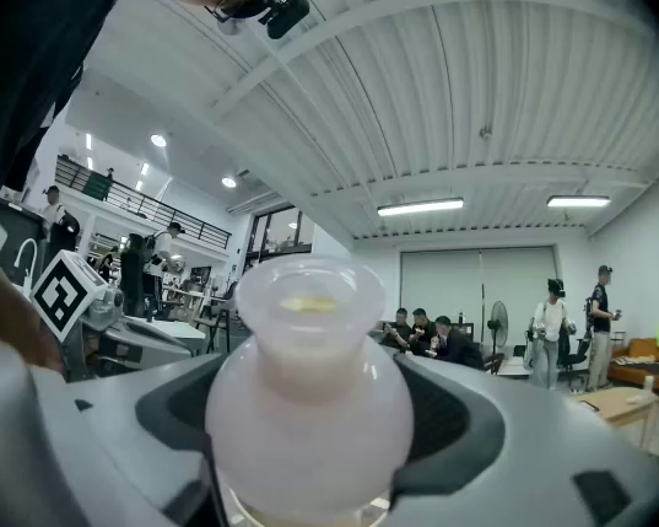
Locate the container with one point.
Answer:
[309,398]

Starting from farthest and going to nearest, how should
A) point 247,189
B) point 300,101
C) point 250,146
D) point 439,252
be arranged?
point 247,189
point 439,252
point 250,146
point 300,101

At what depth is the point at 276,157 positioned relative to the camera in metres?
2.14

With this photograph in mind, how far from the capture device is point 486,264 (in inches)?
122.38

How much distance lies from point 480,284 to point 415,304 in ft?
4.48

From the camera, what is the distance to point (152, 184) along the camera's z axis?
4.99 m

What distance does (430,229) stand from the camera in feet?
11.55

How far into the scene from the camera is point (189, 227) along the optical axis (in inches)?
243.51

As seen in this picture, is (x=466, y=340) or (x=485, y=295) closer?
(x=466, y=340)

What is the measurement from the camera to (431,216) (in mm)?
3089

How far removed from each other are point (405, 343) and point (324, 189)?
2692 millimetres

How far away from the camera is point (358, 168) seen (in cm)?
213.9

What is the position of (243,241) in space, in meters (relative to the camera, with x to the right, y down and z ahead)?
(-3.515, -0.926, 7.073)

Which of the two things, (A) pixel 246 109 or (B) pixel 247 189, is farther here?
(B) pixel 247 189

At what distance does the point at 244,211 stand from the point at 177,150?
3.73 meters

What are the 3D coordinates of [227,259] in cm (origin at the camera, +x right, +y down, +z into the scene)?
(-442.6, -17.7, 733.9)

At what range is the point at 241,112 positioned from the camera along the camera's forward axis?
145.1 cm

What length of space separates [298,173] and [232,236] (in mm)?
6470
